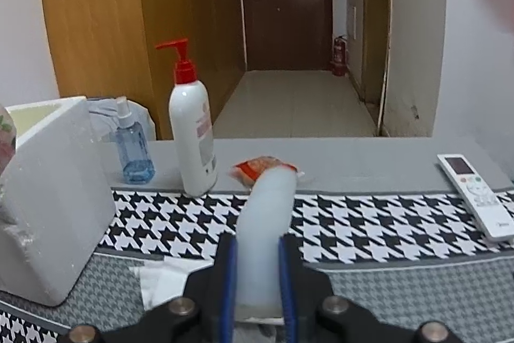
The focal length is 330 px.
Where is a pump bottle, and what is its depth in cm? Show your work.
Location: (193, 142)
Edge pixels: (176, 39), (204, 193)
Apparent span = sqrt((204 - 176)^2 + (193 - 39)^2) = 157 px
Physical span: about 19.8 cm
Distance = focal length * physical span / apparent span = 330 * 19.8 / 157 = 41.6 cm
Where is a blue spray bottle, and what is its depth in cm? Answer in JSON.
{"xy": [134, 150], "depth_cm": 44.7}
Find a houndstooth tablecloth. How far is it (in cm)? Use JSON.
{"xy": [364, 222], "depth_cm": 36.2}
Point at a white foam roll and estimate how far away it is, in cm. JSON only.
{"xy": [265, 233], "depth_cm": 12.7}
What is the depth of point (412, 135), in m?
1.55
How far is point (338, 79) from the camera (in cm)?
344.7
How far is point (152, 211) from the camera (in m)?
0.41
